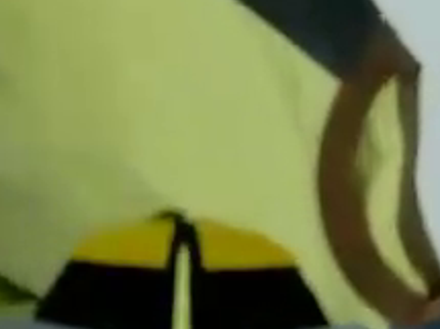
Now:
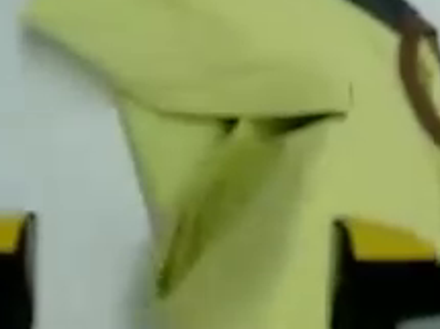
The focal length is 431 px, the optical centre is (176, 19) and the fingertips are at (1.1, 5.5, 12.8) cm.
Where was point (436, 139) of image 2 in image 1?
[351, 281]
